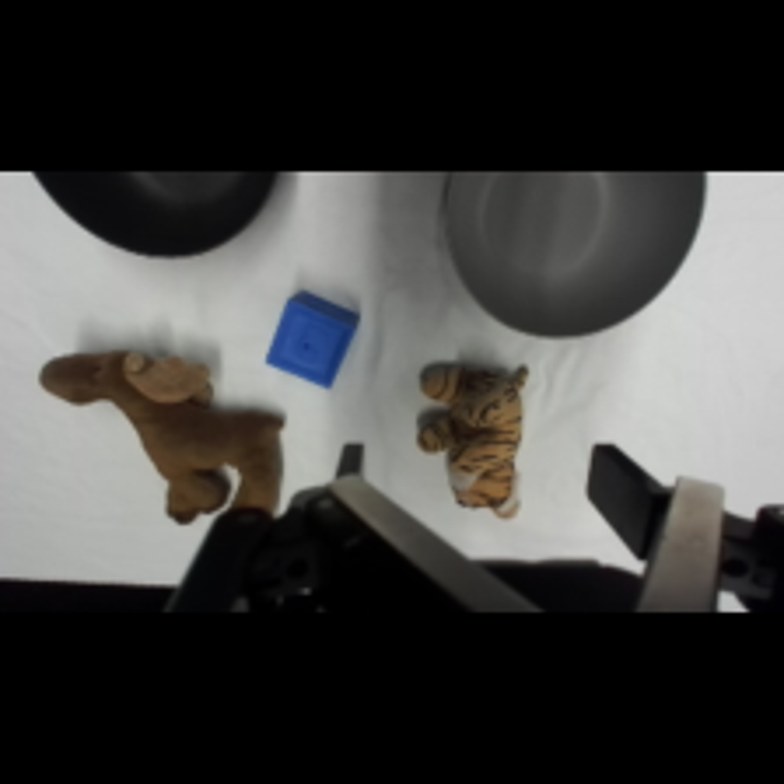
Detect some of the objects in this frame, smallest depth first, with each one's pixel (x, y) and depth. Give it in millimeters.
1. black bowl: [134, 211]; 324 mm
2. blue block: [313, 337]; 332 mm
3. brown plush toy: [166, 404]; 350 mm
4. gray bowl: [547, 253]; 360 mm
5. tiger plush toy: [481, 428]; 364 mm

